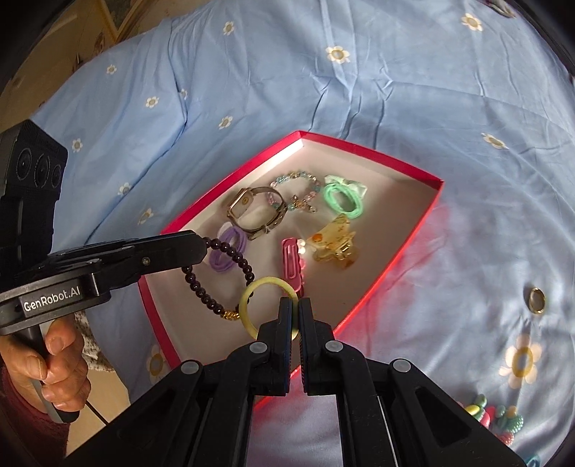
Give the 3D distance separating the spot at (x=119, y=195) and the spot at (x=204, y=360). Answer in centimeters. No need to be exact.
approx. 58 centimeters
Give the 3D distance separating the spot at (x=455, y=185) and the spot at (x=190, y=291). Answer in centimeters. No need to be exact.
approx. 31 centimeters
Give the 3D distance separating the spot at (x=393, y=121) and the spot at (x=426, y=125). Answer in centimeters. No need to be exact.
approx. 5 centimeters
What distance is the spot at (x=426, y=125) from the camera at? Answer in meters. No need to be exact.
approx. 0.26 meters
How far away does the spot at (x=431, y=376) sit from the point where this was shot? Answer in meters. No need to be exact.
approx. 0.11 meters
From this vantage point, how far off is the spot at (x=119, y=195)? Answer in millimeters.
approx. 482 millimeters
